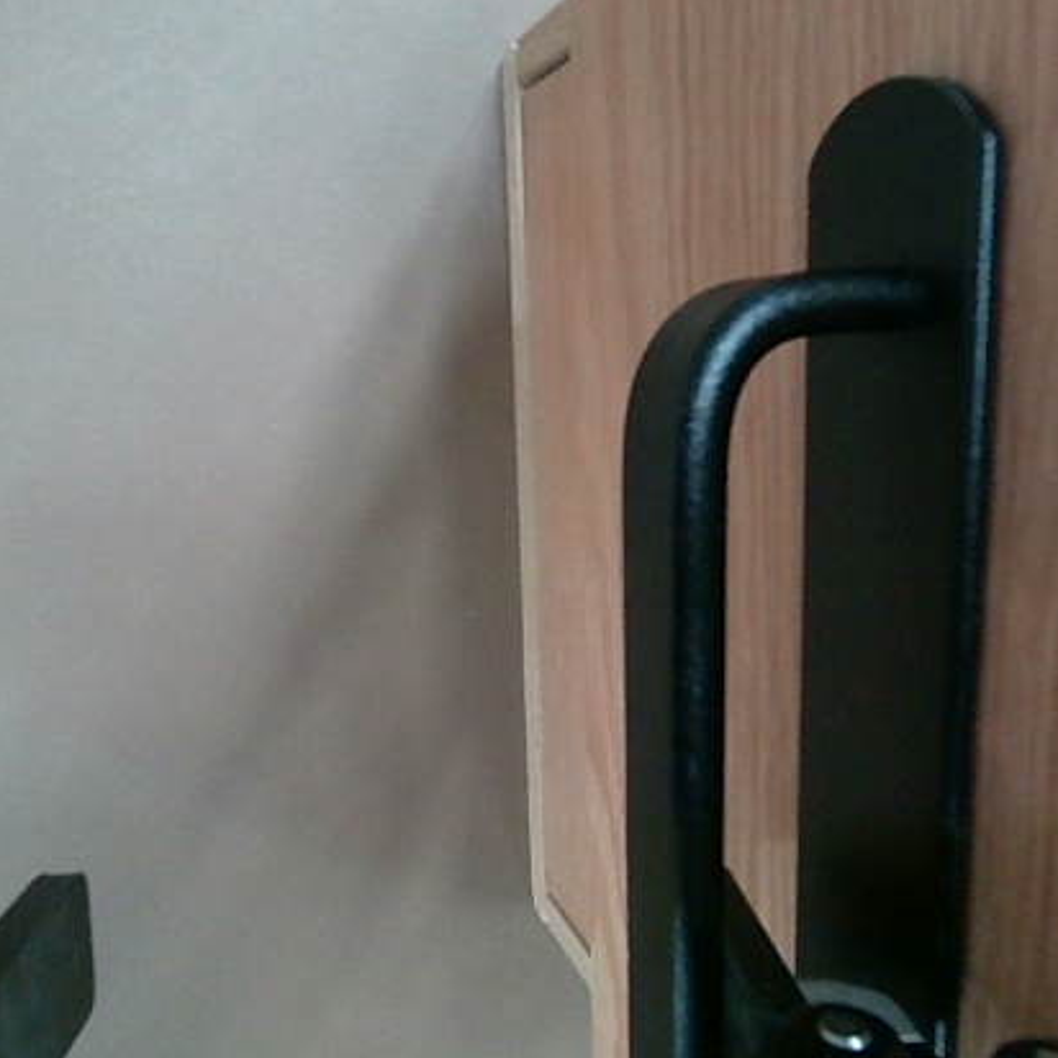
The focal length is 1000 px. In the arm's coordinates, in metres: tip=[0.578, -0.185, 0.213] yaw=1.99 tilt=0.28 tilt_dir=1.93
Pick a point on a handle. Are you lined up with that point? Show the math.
Handle: pixel (679, 663)
Spot straight below the gripper: (256, 567)
Offset right in the image ≈ 0.022 m
Offset up in the image ≈ 0.046 m (as if seen from straight overhead; perspective puts the point's pixel below the landing spot)
Image right, in the arm's axes = (cos(yaw), sin(yaw)) = (cos(1.99), sin(1.99)) = (-0.407, 0.913)
Image up, in the arm's axes = (-sin(yaw), cos(yaw)) = (-0.913, -0.407)
Move = offset right × image right + offset up × image up = 0.022 × (-0.407, 0.913) + 0.046 × (-0.913, -0.407) = (-0.051, 0.001) m
Target = tip + move = (0.578, -0.185) + (-0.051, 0.001) = (0.527, -0.184) m
Length of the move = √((-0.051)² + 0.001²) = 0.051 m
Lined up (within 0.02 m)? 0.051 ≥ 0.02, so no
